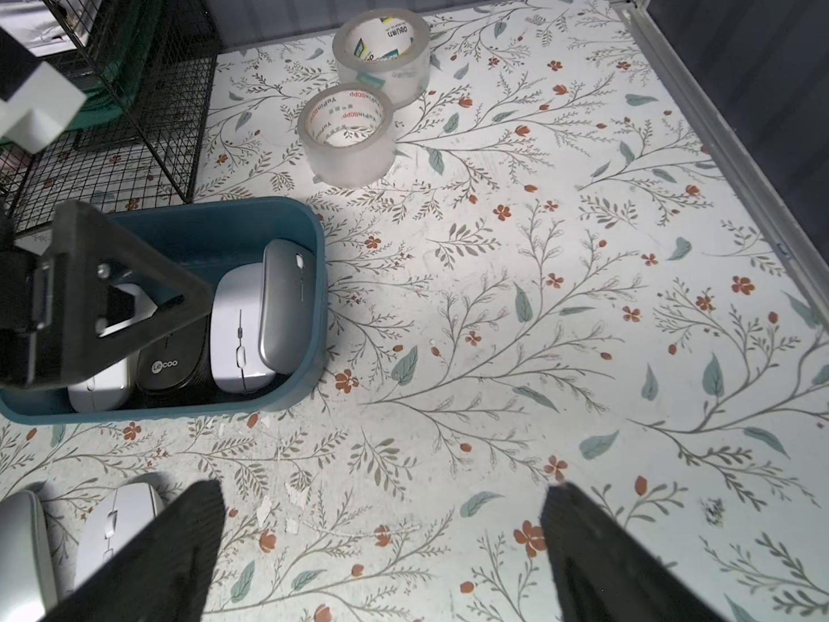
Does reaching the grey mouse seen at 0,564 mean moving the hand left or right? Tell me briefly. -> Left, that's it.
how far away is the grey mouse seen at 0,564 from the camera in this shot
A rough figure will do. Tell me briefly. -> About 256 mm.
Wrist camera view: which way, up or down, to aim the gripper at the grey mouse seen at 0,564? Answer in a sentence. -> Shift down, then it points at the grey mouse seen at 0,564.
